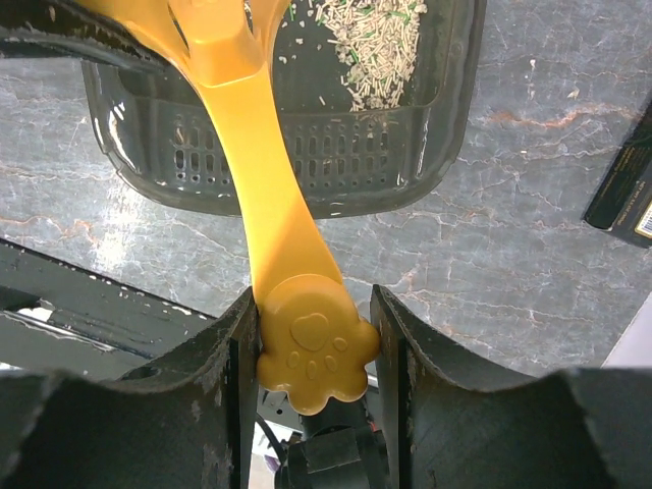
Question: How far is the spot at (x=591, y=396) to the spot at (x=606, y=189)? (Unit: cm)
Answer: Estimated: 40.7 centimetres.

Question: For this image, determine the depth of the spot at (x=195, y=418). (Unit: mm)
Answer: It's roughly 66 millimetres from the lens.

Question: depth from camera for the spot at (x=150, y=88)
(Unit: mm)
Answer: I'd say 317 millimetres.

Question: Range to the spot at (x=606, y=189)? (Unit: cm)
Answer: Roughly 36.2 centimetres.

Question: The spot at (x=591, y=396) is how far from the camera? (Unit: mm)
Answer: Roughly 36 millimetres.

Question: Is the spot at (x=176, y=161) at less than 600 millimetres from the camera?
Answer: yes

